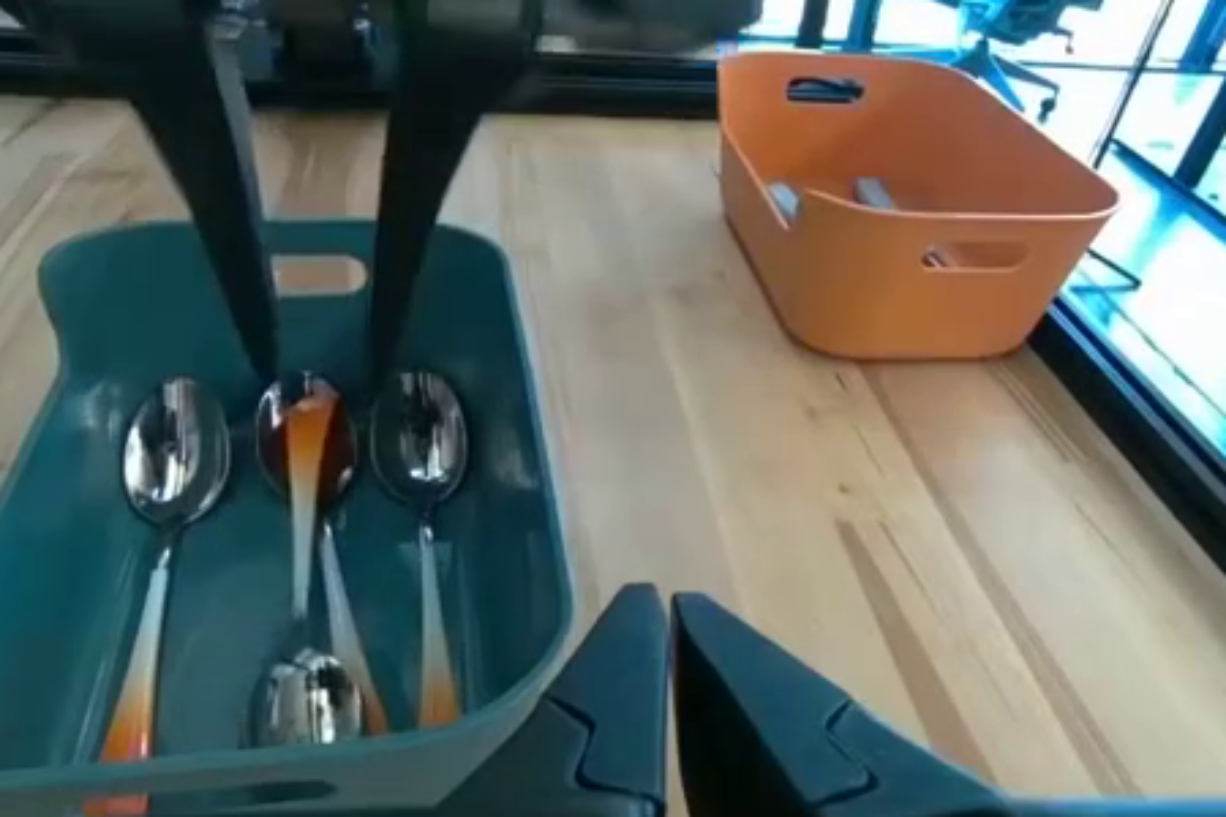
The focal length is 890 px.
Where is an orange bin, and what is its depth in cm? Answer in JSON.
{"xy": [916, 270], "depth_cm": 36.3}
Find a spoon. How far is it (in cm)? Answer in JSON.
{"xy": [178, 434], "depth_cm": 29.5}
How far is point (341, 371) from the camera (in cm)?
32.6
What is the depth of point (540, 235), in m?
0.476
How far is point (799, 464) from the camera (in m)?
0.349
